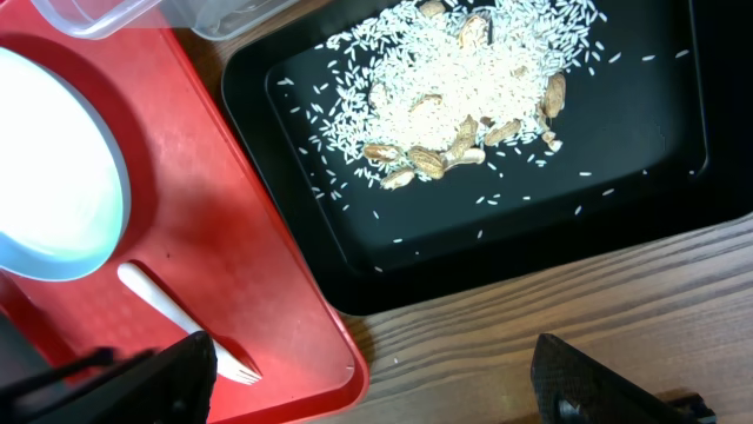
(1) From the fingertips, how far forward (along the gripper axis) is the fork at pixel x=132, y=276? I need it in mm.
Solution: Approximately 195 millimeters
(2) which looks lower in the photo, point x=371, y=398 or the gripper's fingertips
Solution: Point x=371, y=398
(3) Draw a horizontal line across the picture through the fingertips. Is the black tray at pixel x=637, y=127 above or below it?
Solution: Above
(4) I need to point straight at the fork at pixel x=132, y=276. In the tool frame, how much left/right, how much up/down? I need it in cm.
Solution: 20.4 centimeters to the left, 11.2 centimeters down
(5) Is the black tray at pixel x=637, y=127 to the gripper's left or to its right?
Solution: Right
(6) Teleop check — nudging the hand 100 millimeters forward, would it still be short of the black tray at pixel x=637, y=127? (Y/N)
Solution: Y
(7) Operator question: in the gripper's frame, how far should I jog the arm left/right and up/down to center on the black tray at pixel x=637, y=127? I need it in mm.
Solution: 161 millimeters to the right, 21 millimeters up
